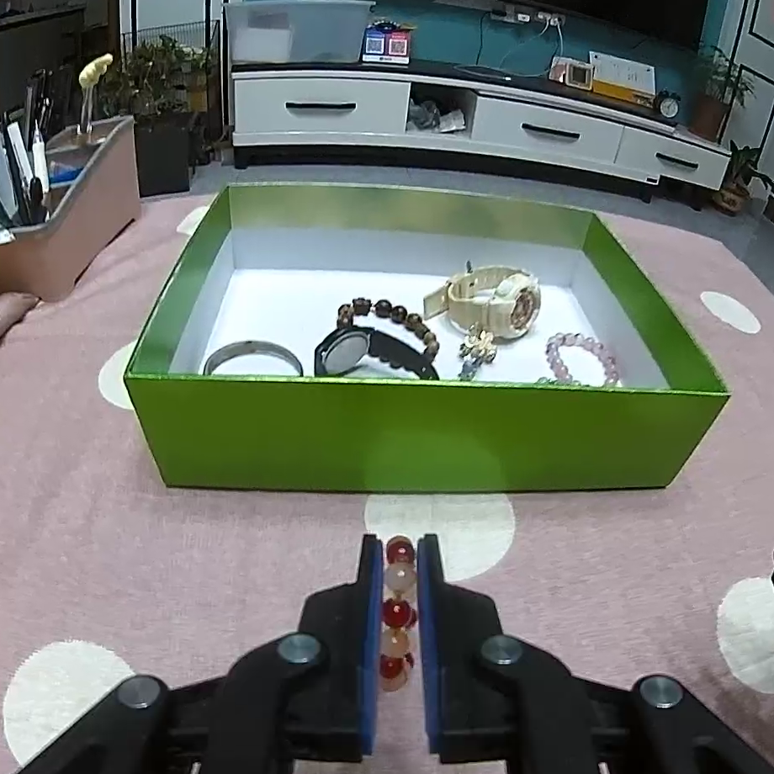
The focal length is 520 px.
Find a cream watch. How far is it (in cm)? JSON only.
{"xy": [506, 315], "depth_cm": 32.0}
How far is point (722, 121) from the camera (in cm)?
173.8
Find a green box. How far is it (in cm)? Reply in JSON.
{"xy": [216, 432], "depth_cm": 21.0}
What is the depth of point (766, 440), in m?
0.30
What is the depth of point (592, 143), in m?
1.69
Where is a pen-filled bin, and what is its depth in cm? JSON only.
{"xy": [43, 262], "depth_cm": 31.2}
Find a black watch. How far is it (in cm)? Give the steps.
Location: (347, 345)
Edge pixels: (315, 349), (422, 353)
Size in pixels = sqrt((422 - 315)^2 + (353 - 349)^2) = 107 px
Actual size ≈ 6.0 cm
Depth = focal length * actual size / size in pixels = 520 * 6.0 / 107 = 29.2 cm
